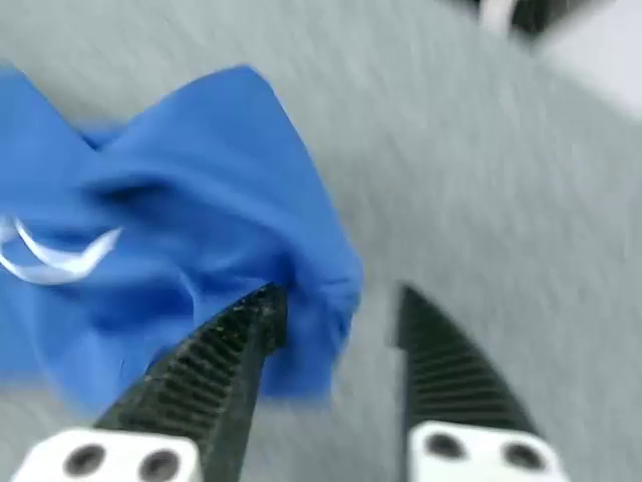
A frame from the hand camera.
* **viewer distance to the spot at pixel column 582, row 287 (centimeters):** 38.0
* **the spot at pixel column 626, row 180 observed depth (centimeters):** 40.6
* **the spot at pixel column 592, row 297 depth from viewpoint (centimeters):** 38.1
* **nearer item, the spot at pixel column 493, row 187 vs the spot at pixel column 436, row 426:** spot at pixel column 436, row 426
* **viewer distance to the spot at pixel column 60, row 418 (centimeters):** 28.9
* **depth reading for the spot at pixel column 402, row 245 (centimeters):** 35.3
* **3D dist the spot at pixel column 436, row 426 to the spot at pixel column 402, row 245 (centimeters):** 27.8
